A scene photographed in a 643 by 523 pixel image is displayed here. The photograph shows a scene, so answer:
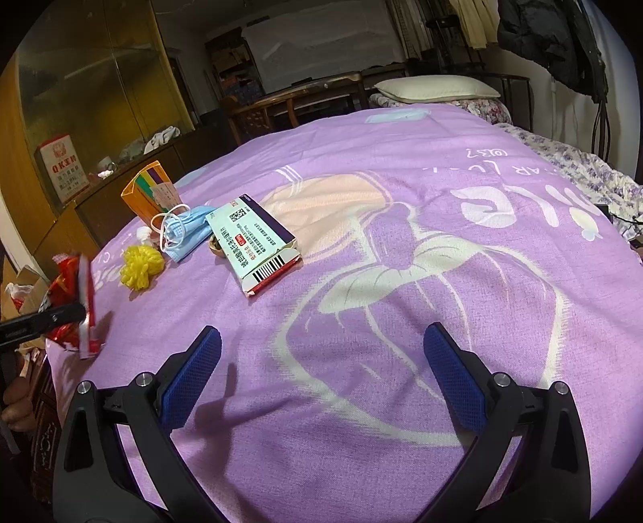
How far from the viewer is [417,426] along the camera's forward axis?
74mm

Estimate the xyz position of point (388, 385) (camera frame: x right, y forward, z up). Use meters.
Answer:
(0.028, 0.091, -0.053)

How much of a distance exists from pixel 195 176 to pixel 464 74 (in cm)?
192.4

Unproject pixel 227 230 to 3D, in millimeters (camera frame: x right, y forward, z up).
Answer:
(-73, 181, 21)

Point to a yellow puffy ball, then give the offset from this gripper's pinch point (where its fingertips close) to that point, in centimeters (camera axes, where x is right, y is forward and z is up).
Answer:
[141,268], offset (-18.9, 7.7, 2.5)

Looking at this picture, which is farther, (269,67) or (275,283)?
(269,67)

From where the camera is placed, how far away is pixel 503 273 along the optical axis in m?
0.101

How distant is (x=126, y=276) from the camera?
200mm

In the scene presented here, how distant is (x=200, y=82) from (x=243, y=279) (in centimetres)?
348.8

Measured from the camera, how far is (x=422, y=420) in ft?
0.245

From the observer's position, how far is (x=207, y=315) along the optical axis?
0.156 meters

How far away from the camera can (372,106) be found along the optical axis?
4.323ft

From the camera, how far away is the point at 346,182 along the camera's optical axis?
24.5 cm

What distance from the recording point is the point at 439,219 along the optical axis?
0.161m

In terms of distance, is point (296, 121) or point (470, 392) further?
point (296, 121)

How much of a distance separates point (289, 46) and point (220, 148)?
89.35 inches

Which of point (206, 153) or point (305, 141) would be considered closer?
point (305, 141)

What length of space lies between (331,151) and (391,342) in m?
0.305
